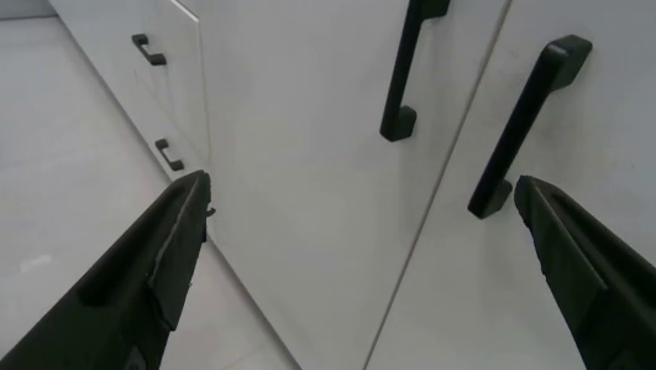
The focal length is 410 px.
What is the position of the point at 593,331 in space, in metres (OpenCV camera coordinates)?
(0.058, 0.032, 0.086)

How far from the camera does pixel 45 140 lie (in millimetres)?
1131

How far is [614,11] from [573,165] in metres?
0.071

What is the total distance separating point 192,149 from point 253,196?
0.224 meters

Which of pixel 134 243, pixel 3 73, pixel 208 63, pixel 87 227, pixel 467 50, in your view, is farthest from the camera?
pixel 3 73

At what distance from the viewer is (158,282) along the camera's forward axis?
0.284 feet

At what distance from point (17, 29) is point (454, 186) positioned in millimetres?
1995

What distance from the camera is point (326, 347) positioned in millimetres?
515

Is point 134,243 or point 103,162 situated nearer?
point 134,243

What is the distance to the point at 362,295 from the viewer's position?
0.404 m

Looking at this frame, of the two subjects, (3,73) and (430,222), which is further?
(3,73)

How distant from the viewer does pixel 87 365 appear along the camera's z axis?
0.065 m

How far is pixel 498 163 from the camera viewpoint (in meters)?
0.208

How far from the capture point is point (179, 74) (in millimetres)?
637

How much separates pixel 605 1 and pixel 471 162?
10.7 cm

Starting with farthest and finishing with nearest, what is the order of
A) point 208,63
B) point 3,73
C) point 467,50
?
point 3,73, point 208,63, point 467,50

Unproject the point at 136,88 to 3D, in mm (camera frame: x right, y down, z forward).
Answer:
(-430, -216, 910)

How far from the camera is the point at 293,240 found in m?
0.495

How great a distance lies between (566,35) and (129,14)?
0.797m

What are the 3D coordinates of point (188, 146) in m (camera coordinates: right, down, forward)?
(-0.251, -0.069, 0.728)

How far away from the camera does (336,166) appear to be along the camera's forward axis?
0.368 meters

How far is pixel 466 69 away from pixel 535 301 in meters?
0.147
